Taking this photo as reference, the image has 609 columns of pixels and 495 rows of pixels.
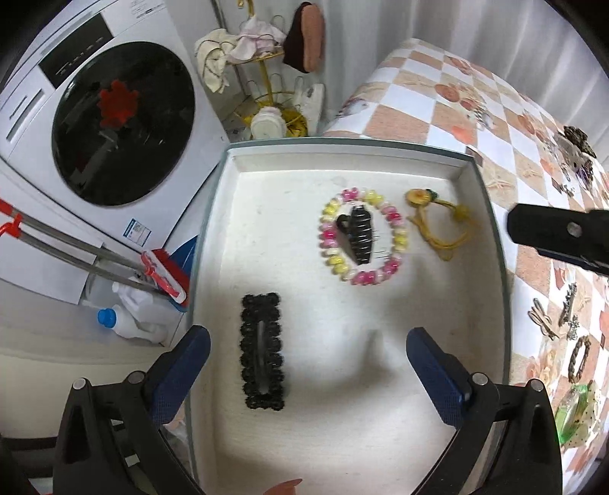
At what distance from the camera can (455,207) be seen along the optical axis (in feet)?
0.542

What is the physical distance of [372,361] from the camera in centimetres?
14.0

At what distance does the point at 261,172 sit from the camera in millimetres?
192

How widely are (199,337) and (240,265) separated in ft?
0.269

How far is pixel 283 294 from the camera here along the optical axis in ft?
0.521

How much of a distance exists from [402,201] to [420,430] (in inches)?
6.95

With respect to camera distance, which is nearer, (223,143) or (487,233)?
(487,233)

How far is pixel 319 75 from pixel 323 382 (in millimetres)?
963

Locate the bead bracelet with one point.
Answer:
(396, 225)

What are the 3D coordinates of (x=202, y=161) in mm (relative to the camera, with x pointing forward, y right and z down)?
(785, -404, -380)

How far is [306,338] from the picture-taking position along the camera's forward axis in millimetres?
148

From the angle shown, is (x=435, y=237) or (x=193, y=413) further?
(x=435, y=237)

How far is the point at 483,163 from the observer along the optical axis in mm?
189

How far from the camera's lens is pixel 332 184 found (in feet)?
0.597

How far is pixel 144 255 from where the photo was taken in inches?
23.88

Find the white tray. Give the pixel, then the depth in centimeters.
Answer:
(487, 215), 13.7 centimeters

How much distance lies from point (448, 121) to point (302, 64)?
551 millimetres

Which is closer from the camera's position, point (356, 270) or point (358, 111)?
point (356, 270)

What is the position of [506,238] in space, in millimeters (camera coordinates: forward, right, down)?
(162, 189, -20)
